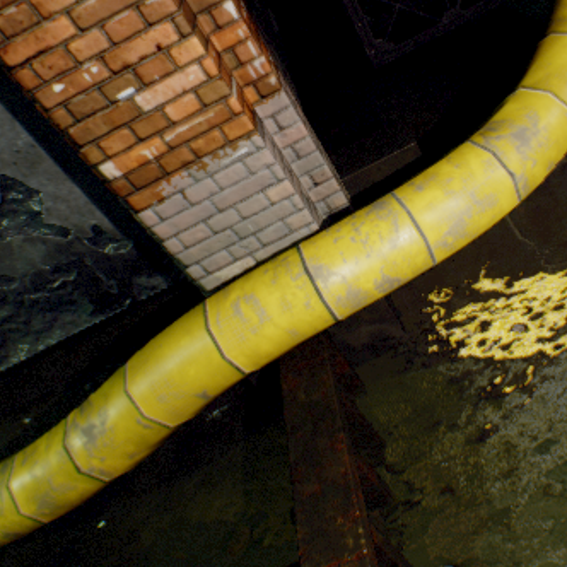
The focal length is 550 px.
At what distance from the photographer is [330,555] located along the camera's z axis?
2.02m

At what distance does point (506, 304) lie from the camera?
114 inches

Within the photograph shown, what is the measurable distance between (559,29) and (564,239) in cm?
116

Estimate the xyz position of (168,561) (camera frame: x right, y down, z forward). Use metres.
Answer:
(-0.54, 1.33, 3.13)

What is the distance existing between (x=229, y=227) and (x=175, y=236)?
25 centimetres

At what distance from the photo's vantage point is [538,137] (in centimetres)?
237

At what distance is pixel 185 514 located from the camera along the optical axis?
3.24 metres

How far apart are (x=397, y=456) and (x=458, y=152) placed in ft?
4.89

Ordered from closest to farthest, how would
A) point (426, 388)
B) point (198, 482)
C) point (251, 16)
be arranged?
point (426, 388)
point (198, 482)
point (251, 16)

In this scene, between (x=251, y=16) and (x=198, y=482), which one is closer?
(x=198, y=482)

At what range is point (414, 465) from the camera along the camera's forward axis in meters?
2.72

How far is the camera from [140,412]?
2753 millimetres

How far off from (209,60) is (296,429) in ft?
5.05

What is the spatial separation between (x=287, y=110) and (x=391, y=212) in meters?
0.71

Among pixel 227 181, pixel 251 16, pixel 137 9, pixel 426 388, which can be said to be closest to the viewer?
pixel 137 9

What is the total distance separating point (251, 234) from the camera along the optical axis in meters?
2.65

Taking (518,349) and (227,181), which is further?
(518,349)

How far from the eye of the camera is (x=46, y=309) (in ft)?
12.3

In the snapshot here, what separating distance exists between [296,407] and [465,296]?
1.19 m

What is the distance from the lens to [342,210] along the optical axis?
295 cm

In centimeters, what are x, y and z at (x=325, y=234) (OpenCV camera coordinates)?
(20, -23, 247)

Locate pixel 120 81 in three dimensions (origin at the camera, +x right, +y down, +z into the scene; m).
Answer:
(-0.63, -0.80, 2.12)
